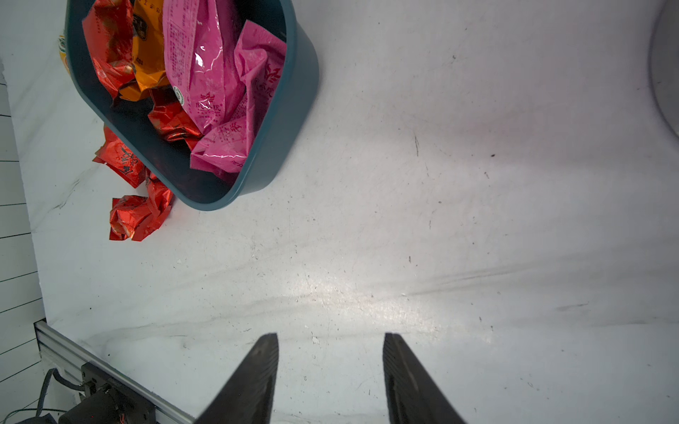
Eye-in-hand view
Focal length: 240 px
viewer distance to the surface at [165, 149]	22.6cm
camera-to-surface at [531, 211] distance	16.1cm
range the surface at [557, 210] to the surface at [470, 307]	8.6cm
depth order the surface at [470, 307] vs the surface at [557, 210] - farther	The surface at [470, 307]
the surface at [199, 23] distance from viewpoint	16.6cm
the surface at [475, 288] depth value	18.0cm
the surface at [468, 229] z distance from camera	17.7cm
